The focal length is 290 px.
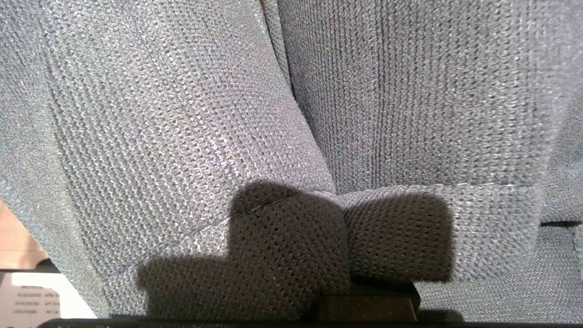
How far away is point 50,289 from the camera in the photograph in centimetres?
37.4

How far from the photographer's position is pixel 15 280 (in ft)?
1.235

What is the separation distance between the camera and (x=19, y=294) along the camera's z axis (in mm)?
372

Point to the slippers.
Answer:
(191, 118)

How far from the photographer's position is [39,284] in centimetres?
37.5

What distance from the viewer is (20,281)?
0.376 metres

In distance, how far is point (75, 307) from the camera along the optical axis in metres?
0.367
